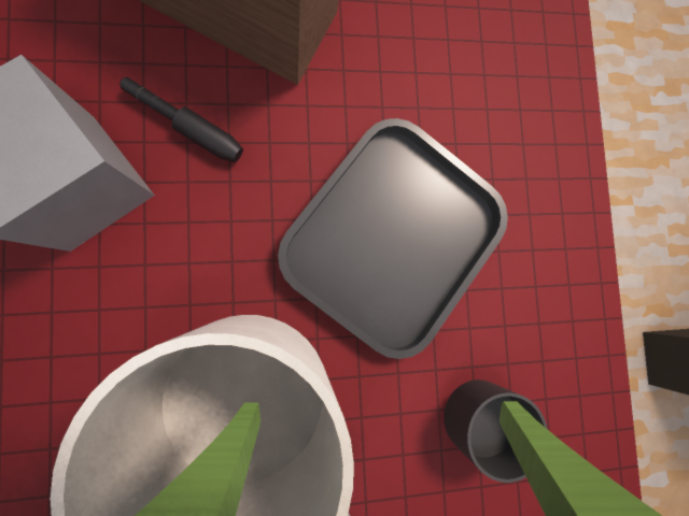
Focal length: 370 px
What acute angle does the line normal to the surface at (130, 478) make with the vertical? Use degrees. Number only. 90
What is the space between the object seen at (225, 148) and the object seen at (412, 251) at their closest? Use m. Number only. 0.040
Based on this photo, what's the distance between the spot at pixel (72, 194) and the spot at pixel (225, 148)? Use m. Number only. 0.063
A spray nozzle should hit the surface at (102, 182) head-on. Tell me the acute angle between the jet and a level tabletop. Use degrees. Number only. 0
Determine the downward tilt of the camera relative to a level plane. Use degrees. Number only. 81
